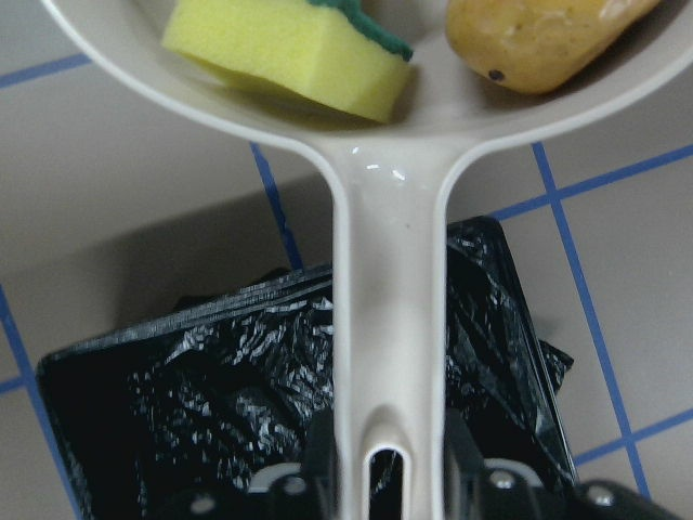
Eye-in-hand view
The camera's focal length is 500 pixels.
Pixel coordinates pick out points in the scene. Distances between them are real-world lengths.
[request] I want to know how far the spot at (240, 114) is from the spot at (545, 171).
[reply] 0.375 m
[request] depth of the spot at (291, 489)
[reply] 0.111 m
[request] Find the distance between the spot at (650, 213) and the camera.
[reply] 0.460 m
